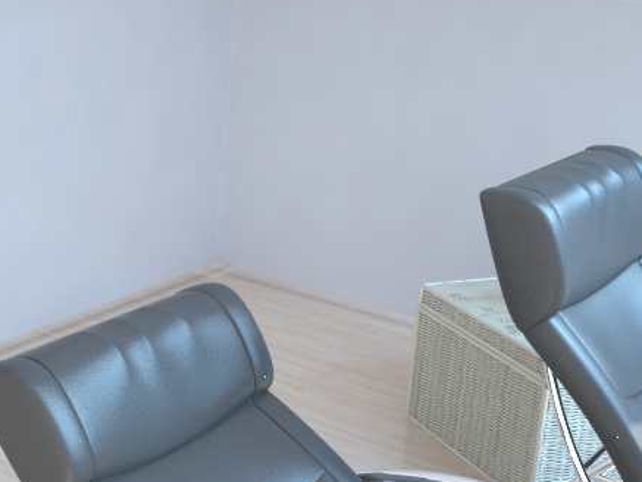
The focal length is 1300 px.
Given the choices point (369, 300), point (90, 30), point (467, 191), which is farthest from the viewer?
point (369, 300)

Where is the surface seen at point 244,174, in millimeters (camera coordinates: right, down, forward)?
(-354, -309, 5994)

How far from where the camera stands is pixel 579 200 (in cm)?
308

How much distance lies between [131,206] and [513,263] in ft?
9.34

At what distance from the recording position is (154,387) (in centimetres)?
274

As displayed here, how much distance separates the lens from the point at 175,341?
2835 millimetres

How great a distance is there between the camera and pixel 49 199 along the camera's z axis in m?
5.05

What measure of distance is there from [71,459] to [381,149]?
10.9 feet

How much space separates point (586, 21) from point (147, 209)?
1989 mm

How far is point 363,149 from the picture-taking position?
5.64 metres

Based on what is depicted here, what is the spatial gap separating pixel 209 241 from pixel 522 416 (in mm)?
2293

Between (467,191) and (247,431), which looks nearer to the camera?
(247,431)

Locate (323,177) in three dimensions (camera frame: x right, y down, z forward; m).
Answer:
(0.01, -0.28, 5.77)

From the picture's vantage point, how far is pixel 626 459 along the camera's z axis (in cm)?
295

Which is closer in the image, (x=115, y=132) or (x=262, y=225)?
(x=115, y=132)

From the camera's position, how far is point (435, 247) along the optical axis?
18.2 ft

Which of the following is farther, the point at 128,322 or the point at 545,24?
the point at 545,24

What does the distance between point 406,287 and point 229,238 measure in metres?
0.93

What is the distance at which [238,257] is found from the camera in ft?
20.1

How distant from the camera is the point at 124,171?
17.8ft

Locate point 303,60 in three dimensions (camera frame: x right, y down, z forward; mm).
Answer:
(-79, -791, 5707)

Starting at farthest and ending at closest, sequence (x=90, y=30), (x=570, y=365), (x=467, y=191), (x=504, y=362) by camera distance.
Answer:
(x=467, y=191), (x=90, y=30), (x=504, y=362), (x=570, y=365)

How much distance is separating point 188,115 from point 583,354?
10.2ft
